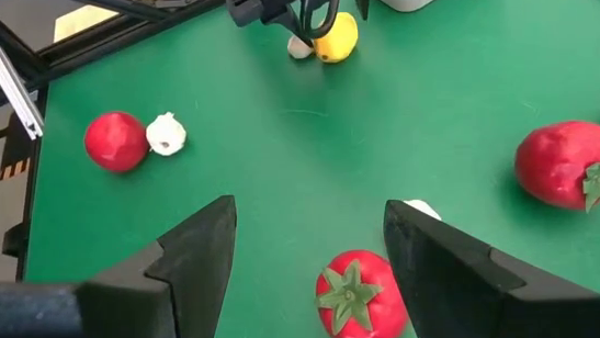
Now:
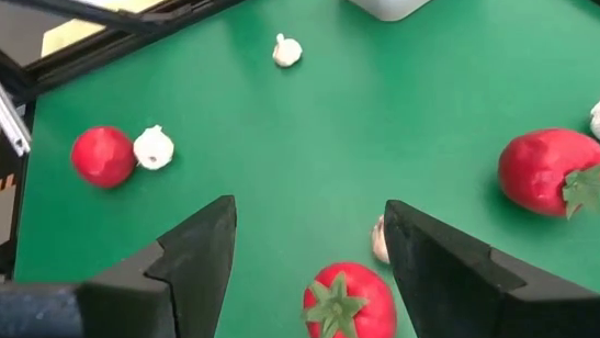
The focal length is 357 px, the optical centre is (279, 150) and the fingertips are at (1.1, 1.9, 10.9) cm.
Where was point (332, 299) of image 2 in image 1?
[346, 286]
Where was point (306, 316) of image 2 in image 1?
[319, 302]
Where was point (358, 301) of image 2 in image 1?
[371, 289]
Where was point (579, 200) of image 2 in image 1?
[599, 193]
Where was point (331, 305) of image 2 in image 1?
[345, 292]
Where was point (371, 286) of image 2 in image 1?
[384, 275]
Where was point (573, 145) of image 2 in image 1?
[594, 138]
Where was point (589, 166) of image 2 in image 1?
out of view
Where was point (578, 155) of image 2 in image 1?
out of view
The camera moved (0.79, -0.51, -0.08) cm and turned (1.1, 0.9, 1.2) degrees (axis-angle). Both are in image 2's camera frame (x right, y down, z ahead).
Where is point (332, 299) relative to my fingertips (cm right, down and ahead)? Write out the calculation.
Same point in image 1: (346, 286)
Lens distortion: small
With the camera's turn undone = (346, 286) rotated by (-1.1, -0.9, -1.2) degrees = (344, 292)
Shift in x = 344 - 332 = 12 px
Pixels from centre = 344 - 279 = 65 px
Depth = (focal length * move right - pixels from centre * move ahead) / shift = (357 * 0.79 - 65 * (-0.08)) / 12 = (282.03 - (-5.2)) / 12 = 287.23 / 12 = 23.9 cm
Right of the camera = (x - centre x) * depth / focal length = (332 - 279) * 23.9 / 357 = 3.5 cm
Down from the camera = (y - centre y) * depth / focal length = (299 - 150) * 23.9 / 357 = 10.0 cm
From the fingertips = (right, down, depth) - fingertips = (3.5, 10.0, 23.9) - (1.1, 1.9, 10.9) = (2.4, 8.1, 13.0) cm
Is that point where the fingertips would close? no
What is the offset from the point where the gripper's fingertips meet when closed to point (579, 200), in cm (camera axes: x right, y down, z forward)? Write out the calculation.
Same point in image 1: (599, 193)
Lens distortion: small
With the camera's turn undone = (599, 193) rotated by (-1.1, -0.9, -1.2) degrees = (591, 193)
Shift in x = 591 - 579 = 12 px
Pixels from centre = 591 - 279 = 312 px
Depth = (focal length * move right - pixels from centre * move ahead) / shift = (357 * 0.79 - 312 * (-0.08)) / 12 = (282.03 - (-24.96)) / 12 = 306.99 / 12 = 25.6 cm
Right of the camera ~ 21.9 cm
Down from the camera ~ 3.6 cm
From the fingertips = (right, down, depth) - fingertips = (21.9, 3.6, 25.6) - (1.1, 1.9, 10.9) = (20.8, 1.7, 14.7) cm
Is that point where the fingertips would close? no
